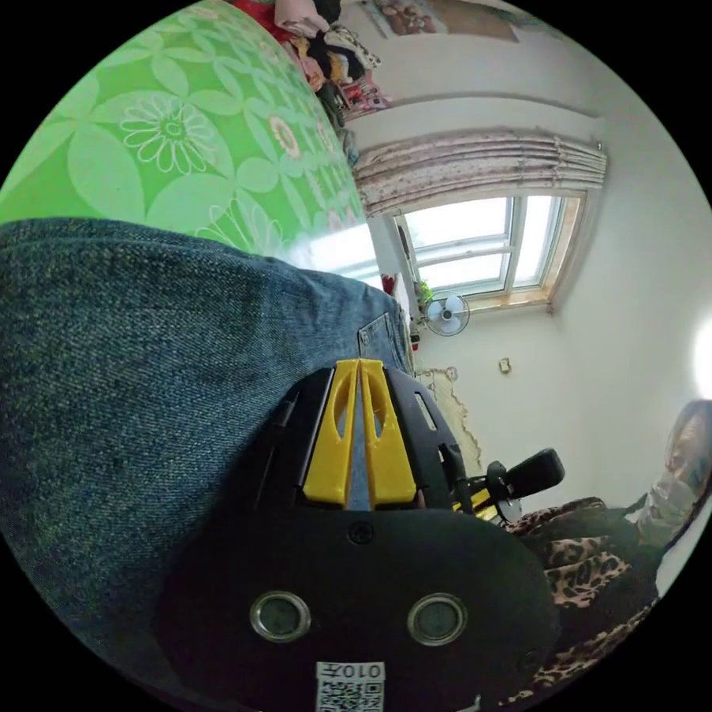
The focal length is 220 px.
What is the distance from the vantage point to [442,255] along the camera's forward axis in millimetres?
2589

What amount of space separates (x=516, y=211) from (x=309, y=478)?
3084 mm

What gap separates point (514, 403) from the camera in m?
2.596

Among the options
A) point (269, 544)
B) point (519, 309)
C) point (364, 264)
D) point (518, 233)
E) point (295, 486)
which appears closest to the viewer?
point (269, 544)

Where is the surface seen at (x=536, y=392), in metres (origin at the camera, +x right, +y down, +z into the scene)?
(2.588, 0.489, 2.522)

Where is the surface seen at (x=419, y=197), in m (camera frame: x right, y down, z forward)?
(0.551, -1.378, 1.602)

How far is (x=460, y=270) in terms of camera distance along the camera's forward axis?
2819 millimetres

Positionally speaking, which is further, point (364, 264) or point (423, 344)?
point (423, 344)

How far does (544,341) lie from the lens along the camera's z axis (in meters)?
2.720

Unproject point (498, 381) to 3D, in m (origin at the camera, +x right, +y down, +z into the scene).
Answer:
(2.063, 0.346, 2.802)

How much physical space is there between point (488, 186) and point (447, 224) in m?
0.825

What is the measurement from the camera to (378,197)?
158.4 cm

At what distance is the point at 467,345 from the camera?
3.165 m

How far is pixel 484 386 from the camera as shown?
2.845m

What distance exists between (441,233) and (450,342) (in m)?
1.632

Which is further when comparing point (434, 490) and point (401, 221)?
point (401, 221)

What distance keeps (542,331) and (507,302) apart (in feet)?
2.494

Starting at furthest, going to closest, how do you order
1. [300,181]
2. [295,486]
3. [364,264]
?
[364,264] > [300,181] > [295,486]

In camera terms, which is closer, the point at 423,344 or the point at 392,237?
the point at 392,237

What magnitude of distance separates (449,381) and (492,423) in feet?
2.820

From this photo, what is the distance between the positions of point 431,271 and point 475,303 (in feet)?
3.192

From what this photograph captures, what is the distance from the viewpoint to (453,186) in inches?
57.85

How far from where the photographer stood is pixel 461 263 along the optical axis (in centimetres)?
269.9
